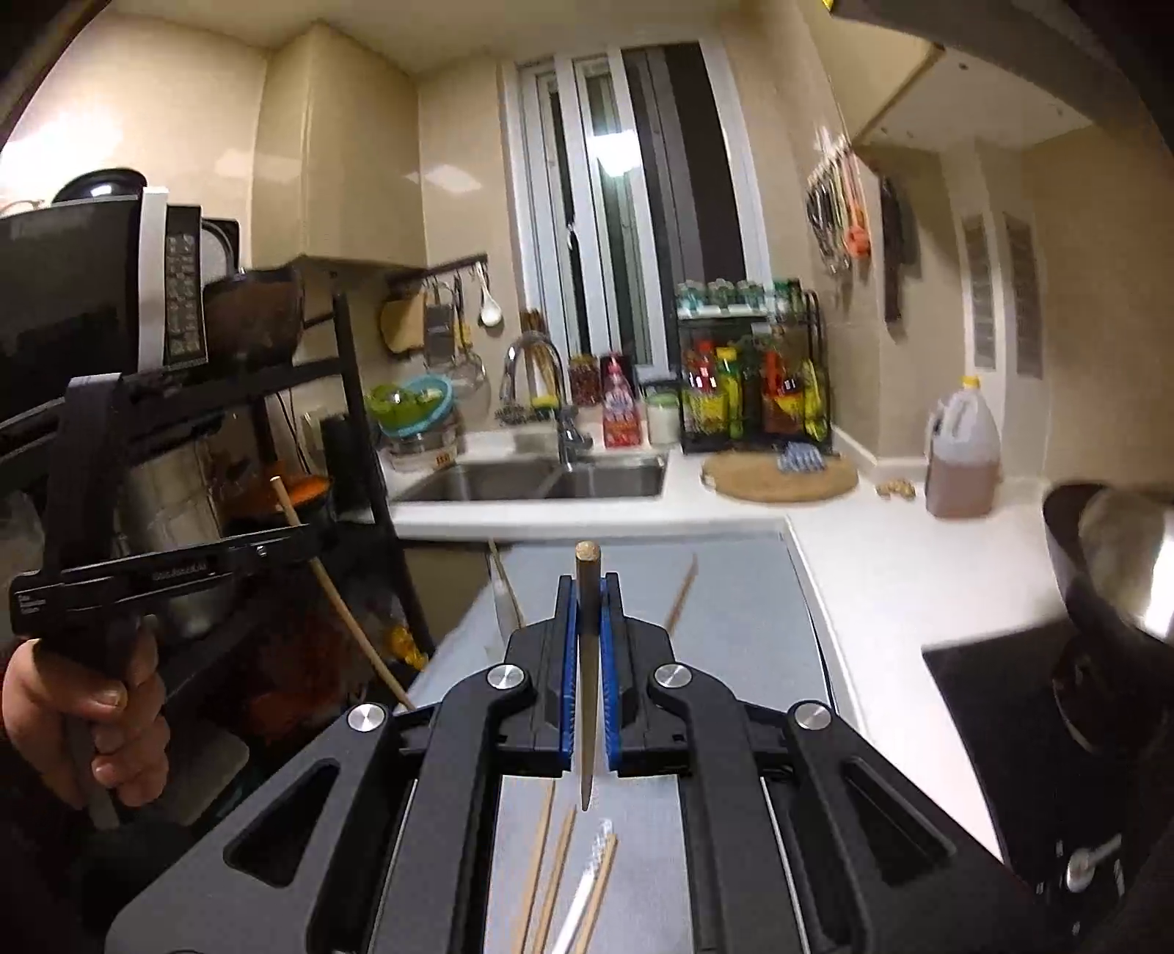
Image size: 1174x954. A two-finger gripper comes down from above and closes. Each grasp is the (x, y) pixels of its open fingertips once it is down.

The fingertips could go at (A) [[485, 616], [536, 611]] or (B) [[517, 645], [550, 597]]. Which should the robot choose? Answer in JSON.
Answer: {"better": "A", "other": "misses"}

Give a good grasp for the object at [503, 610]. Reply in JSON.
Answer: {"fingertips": [[489, 615], [532, 611]]}

